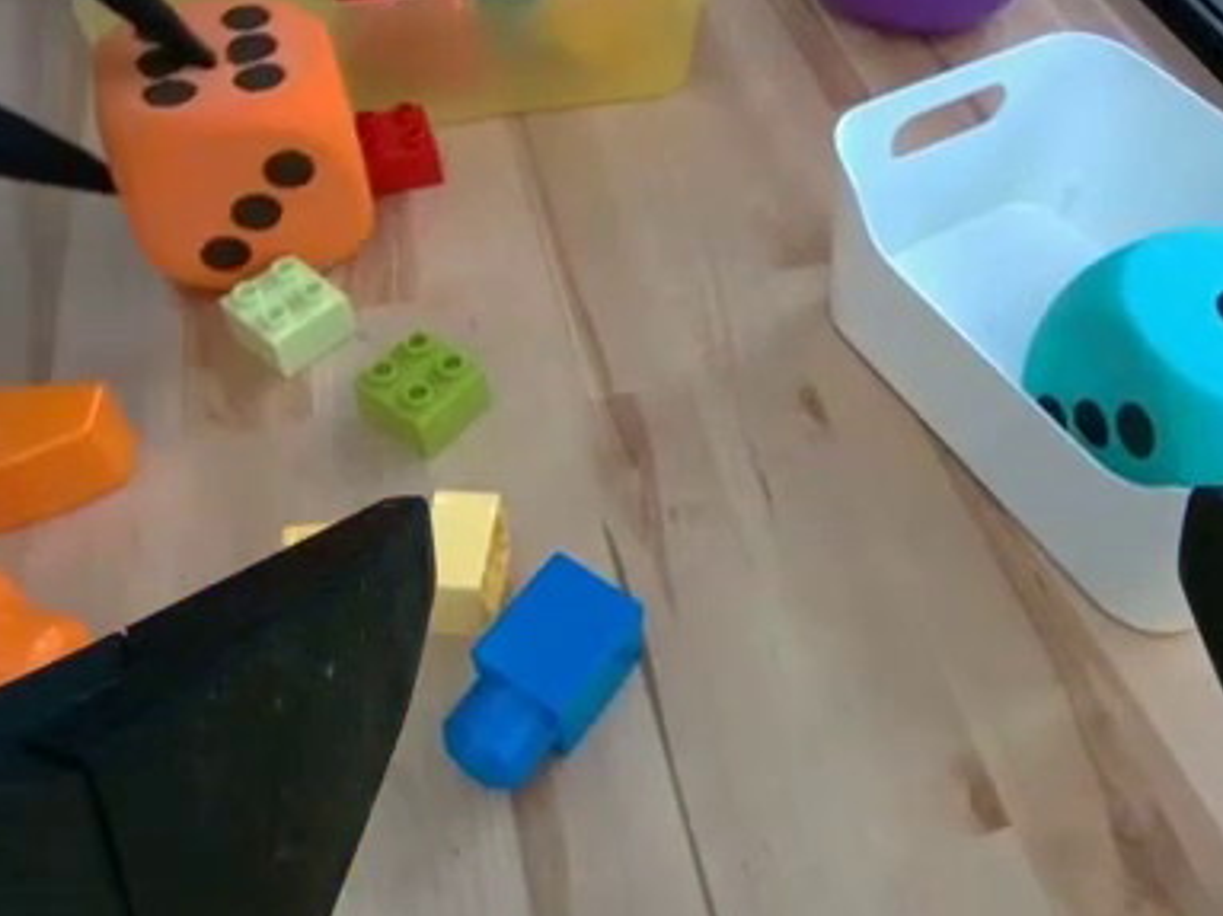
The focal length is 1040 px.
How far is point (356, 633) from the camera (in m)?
0.088
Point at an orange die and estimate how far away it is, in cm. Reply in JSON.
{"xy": [234, 135], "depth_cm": 34.0}
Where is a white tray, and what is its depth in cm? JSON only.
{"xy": [1106, 161], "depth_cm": 42.2}
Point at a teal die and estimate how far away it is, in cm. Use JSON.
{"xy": [1211, 375], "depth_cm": 28.6}
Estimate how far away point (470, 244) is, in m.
0.419
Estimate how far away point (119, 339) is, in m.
0.375
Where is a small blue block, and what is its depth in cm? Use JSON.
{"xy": [560, 649], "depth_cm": 27.9}
